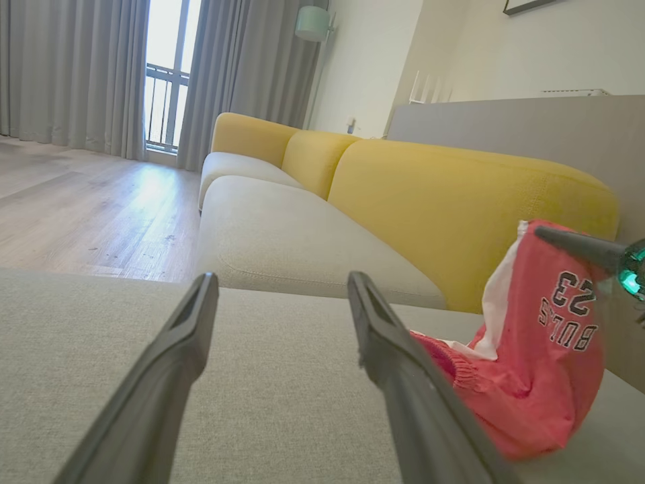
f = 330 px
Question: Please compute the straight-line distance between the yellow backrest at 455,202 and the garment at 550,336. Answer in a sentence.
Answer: I'd say 63.1 cm.

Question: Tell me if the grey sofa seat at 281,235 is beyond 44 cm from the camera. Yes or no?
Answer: Yes.

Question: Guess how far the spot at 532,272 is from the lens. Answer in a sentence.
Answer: It's roughly 33.5 cm from the lens.

